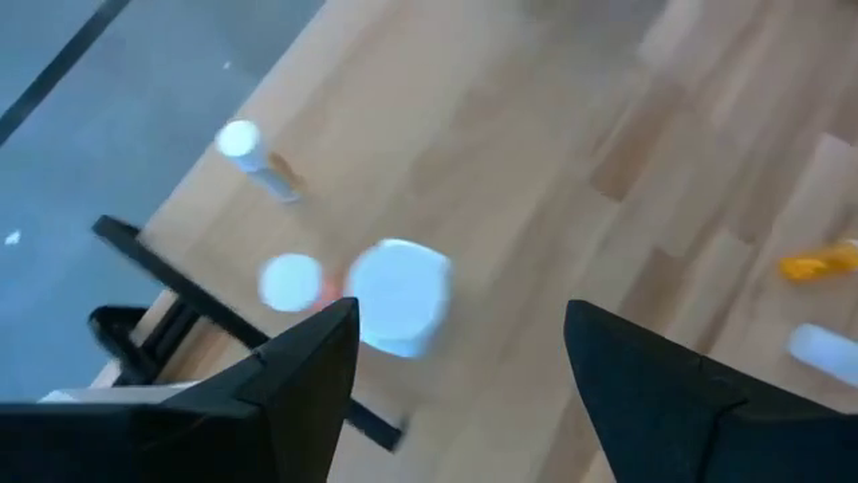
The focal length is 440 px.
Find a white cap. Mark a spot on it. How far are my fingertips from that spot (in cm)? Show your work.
Where the fingertips would meet: at (472, 321), depth ≈ 11.0 cm
White cap: at (290, 277), depth ≈ 19.7 cm
Forward = object depth - fingertip depth = 19.7 - 11.0 = 8.7 cm
Right of the fingertips ≈ -7.4 cm
Down from the fingertips ≈ -0.5 cm
Distance = √(forward² + right² + down²) = √(8.7² + (-7.4)² + (-0.5)²) = 11.4 cm
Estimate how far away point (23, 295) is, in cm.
127.2
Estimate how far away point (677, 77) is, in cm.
43.8
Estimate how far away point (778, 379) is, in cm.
37.6
